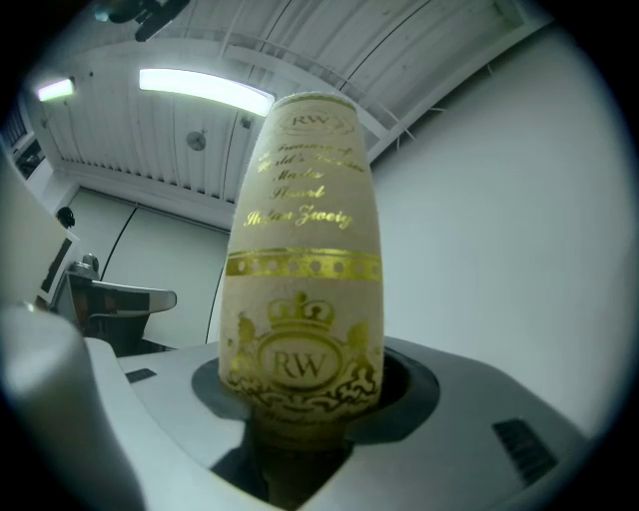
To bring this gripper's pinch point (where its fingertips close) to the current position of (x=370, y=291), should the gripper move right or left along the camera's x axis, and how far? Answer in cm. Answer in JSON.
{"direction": "right", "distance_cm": 2.9}

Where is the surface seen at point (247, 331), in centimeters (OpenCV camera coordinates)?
(-2.7, 2.9, 5.1)

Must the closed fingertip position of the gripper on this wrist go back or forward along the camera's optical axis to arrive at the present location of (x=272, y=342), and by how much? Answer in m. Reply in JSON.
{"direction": "back", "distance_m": 0.058}

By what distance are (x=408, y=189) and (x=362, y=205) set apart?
128.0cm

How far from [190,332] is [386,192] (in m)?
2.632

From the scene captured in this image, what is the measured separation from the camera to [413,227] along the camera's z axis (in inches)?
36.70

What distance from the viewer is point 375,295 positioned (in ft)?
0.201

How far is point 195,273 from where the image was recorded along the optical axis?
1.706 m

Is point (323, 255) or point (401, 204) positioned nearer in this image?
point (323, 255)

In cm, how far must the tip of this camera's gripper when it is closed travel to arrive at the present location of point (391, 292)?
101.8

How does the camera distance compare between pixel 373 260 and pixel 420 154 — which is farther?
pixel 420 154

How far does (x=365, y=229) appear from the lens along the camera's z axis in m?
0.065

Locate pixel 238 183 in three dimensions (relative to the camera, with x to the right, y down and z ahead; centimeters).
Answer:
(-106.2, -99.5, 178.1)

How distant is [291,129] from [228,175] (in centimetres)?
218.7

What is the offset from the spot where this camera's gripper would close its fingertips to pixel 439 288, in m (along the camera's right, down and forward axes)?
(0.700, 0.128, 0.599)

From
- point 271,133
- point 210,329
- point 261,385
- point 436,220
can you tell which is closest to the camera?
point 261,385

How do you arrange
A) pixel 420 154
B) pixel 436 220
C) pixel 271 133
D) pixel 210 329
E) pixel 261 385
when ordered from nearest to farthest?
pixel 261 385, pixel 271 133, pixel 436 220, pixel 420 154, pixel 210 329

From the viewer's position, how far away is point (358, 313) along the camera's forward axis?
0.055m

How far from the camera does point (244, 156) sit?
4.729 ft

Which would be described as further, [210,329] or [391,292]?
[210,329]

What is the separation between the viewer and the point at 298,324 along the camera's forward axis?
5.0 cm

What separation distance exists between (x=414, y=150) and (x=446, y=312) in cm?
127.0

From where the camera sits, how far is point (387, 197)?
3.872 ft

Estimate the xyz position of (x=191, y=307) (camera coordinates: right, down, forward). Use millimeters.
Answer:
(-1586, 645, 1526)

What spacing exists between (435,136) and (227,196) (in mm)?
2558

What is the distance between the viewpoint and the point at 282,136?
0.238ft

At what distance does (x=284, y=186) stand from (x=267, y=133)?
0.180 ft
